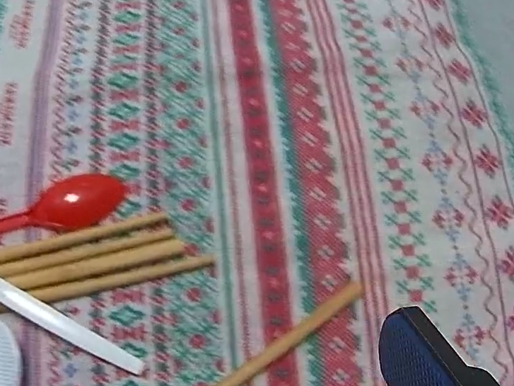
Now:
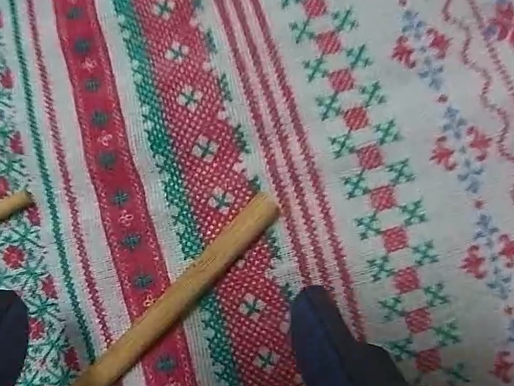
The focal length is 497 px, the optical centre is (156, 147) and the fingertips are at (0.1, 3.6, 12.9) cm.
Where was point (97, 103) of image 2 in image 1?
[265, 212]
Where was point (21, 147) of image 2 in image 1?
[212, 228]
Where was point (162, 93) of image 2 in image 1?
[306, 215]
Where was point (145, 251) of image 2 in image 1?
[281, 304]
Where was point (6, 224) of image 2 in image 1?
[191, 273]
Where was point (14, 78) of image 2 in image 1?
[212, 183]
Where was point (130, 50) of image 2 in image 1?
[290, 186]
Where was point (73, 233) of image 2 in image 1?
[238, 286]
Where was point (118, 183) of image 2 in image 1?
[272, 262]
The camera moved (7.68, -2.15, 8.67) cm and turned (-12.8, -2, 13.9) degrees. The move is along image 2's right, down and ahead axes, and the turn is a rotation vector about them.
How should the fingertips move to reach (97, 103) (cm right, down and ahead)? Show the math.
In image 1: (265, 212)
Lens distortion: small
Without the rotation = (265, 212) rotated by (12.8, 2, -13.9) degrees = (283, 71)
Disparity in x = 283 - 97 = 186 px
Pixels from centre = 283 - 156 = 127 px
Depth = (focal length * move right - pixels from centre * move ahead) / disparity = (497 * 7.68 - 127 * 8.67) / 186 = (3816.96 - 1101.09) / 186 = 2715.87 / 186 = 14.6 cm
Right of the camera = (x - centre x) * depth / focal length = (97 - 156) * 14.6 / 497 = -1.7 cm
Down from the camera = (y - centre y) * depth / focal length = (103 - 147) * 14.6 / 497 = -1.3 cm
Offset = (right, down, depth) - fingertips = (-1.7, -1.3, 14.6) - (0.1, 3.6, 12.9) = (-1.8, -4.9, 1.7) cm
Is that point where the fingertips would close? no
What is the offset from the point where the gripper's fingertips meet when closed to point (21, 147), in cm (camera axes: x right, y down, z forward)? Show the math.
In image 1: (212, 228)
Lens distortion: small
Without the rotation = (212, 228) rotated by (12.8, 2, -13.9) degrees = (233, 100)
Disparity in x = 233 - 21 = 212 px
Pixels from centre = 233 - 156 = 77 px
Depth = (focal length * move right - pixels from centre * move ahead) / disparity = (497 * 7.68 - 77 * 8.67) / 212 = (3816.96 - 667.59) / 212 = 3149.37 / 212 = 14.9 cm
Right of the camera ~ -4.2 cm
Down from the camera ~ 0.0 cm
Offset = (right, down, depth) - fingertips = (-4.2, 0.0, 14.9) - (0.1, 3.6, 12.9) = (-4.3, -3.6, 2.0) cm
Is that point where the fingertips would close? no
